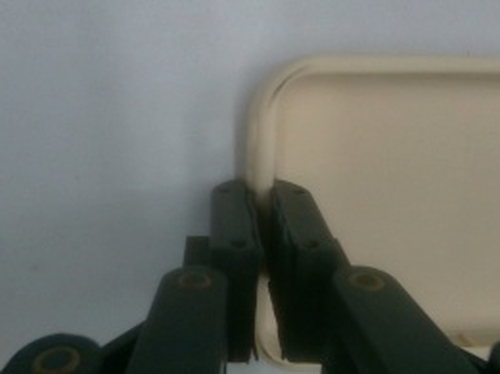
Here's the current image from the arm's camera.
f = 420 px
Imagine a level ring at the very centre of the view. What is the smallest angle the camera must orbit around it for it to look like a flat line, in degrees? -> 72 degrees
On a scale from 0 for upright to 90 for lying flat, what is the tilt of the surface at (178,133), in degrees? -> 90 degrees
